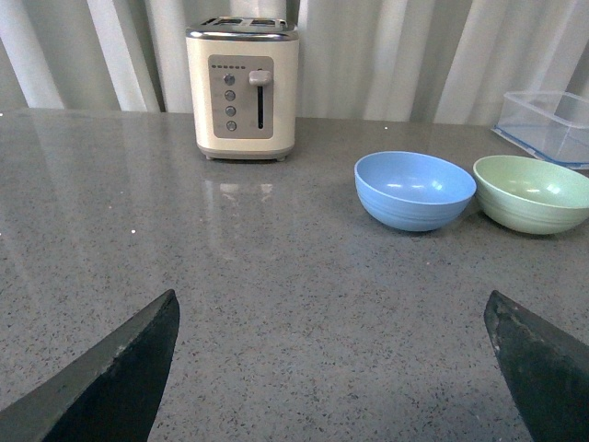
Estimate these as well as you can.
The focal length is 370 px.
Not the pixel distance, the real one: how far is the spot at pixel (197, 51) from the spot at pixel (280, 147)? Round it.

About 17 cm.

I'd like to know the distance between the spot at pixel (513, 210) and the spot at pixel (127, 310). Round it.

About 39 cm.

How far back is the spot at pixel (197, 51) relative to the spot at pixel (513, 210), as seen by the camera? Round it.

About 8 cm.

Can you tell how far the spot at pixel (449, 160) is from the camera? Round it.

About 61 cm.

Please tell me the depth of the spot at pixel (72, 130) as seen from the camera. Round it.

About 67 cm.

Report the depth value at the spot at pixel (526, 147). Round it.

About 66 cm.

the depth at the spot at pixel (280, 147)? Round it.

About 54 cm.

